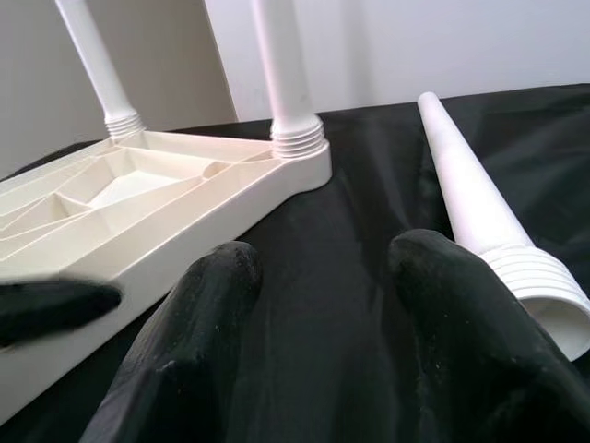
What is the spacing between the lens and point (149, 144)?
18.66 inches

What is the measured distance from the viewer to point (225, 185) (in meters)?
0.296

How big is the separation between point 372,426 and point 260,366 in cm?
5.7

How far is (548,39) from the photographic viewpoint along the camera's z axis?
43.2cm

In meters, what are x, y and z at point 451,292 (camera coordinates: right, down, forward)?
(0.029, 0.014, 0.069)

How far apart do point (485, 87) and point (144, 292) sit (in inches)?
18.28

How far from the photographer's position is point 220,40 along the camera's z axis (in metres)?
0.556

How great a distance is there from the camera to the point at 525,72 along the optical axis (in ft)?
1.482

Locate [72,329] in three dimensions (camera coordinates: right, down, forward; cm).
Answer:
(-11.0, 5.6, 18.5)

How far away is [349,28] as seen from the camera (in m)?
0.492

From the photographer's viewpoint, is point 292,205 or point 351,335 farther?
point 292,205

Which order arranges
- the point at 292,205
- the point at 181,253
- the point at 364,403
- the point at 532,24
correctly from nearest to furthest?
the point at 364,403
the point at 181,253
the point at 292,205
the point at 532,24

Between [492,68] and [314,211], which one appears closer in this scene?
[314,211]

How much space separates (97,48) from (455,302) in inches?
19.69

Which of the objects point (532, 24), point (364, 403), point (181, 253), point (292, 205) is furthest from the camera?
point (532, 24)

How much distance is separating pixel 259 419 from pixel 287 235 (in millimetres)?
137

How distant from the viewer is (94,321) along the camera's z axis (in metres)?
0.193

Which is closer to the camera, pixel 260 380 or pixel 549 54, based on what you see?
pixel 260 380

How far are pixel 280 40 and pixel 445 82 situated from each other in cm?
30.8

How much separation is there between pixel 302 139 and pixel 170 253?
13.3cm

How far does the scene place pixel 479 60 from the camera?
46.2 cm

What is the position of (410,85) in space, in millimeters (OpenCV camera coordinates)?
(155, -174, 500)

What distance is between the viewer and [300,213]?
0.970 ft
